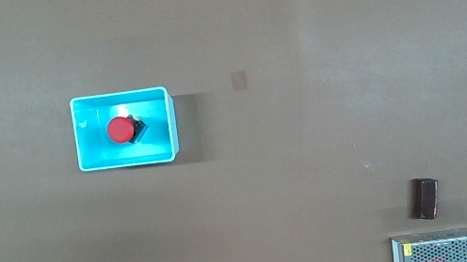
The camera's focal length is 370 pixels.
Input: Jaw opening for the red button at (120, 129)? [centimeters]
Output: 3.8 centimeters.
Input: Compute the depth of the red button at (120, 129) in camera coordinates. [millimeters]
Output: 521 millimeters.
